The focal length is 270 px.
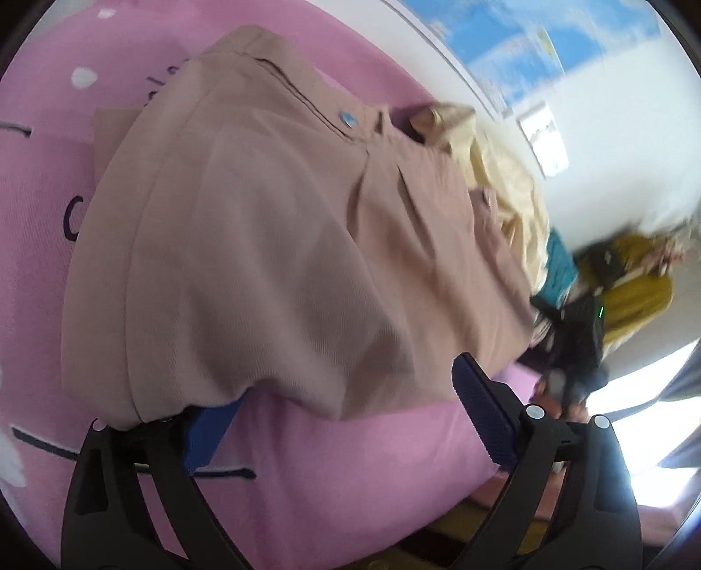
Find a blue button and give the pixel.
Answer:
(346,118)

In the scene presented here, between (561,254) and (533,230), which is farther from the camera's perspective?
(561,254)

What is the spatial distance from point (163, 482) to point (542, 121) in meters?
0.706

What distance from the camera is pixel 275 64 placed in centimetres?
10.9

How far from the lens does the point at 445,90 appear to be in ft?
1.217

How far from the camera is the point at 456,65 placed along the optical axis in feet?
1.035

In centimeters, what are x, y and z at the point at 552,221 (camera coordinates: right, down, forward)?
(70.3, -22.4, 73.5)

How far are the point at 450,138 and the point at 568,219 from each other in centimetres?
75.5

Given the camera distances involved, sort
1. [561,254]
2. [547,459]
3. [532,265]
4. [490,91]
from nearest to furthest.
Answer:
[547,459] → [490,91] → [532,265] → [561,254]

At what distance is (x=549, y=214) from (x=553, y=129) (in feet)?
1.211

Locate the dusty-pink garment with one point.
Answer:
(272, 245)

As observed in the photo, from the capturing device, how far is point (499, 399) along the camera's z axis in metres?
0.077

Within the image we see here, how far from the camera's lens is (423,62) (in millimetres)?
318

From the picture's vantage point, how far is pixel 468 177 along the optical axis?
0.370 metres

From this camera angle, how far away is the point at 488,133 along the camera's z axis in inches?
17.80

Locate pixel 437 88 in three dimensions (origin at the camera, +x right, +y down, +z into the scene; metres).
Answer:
(0.153, -0.349, 0.369)

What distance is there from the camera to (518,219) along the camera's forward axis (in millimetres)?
399

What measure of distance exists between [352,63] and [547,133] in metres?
0.460

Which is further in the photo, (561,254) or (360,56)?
(561,254)

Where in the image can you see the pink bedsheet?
[332, 473]
